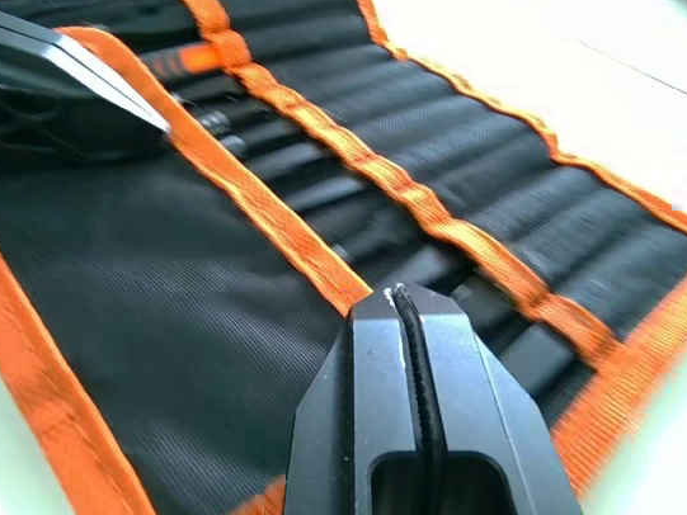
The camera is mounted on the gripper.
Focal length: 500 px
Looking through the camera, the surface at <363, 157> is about 14.2 cm away.
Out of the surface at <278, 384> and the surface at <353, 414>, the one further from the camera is the surface at <278, 384>.
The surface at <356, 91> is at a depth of 16.7 cm.
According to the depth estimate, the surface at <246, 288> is 10.8 cm from the camera.
